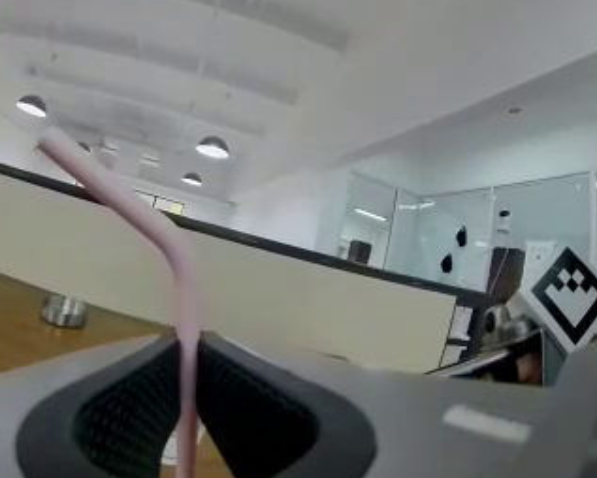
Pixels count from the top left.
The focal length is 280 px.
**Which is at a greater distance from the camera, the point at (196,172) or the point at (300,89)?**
point at (196,172)

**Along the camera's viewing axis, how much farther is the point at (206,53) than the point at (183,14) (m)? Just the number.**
0.71

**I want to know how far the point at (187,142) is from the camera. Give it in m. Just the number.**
5.69

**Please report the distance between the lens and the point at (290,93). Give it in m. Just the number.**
4.32

